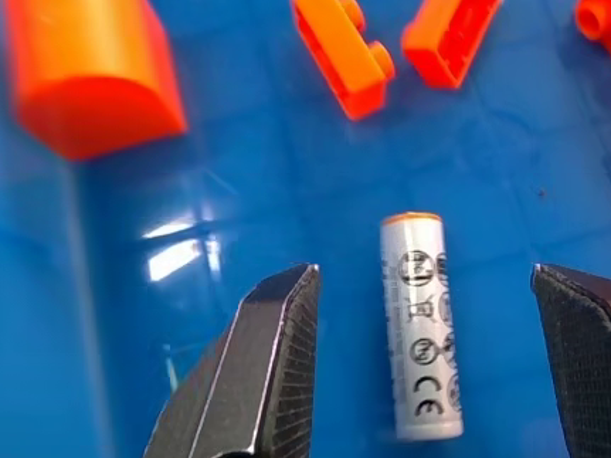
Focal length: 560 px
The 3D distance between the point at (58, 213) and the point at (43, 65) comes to 0.038 m.
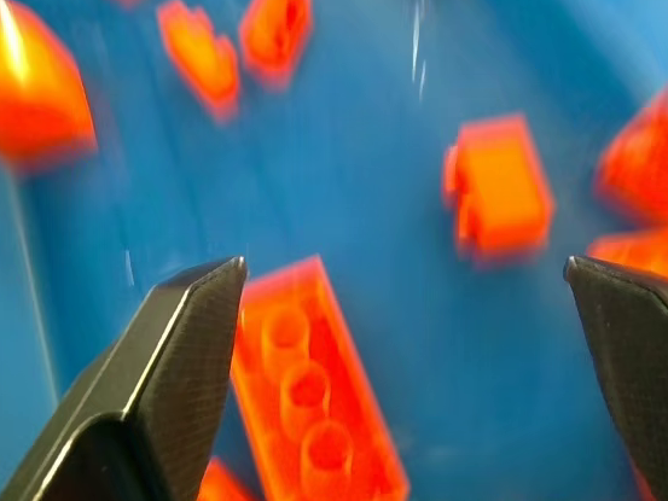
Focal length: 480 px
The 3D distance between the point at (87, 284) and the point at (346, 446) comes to 0.103 m.
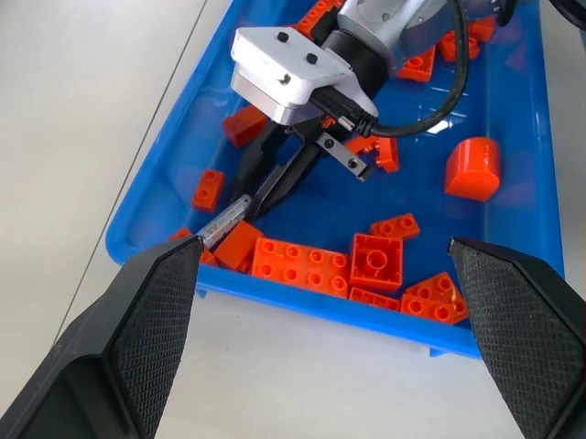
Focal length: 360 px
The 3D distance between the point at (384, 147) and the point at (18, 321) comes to 0.269 m.
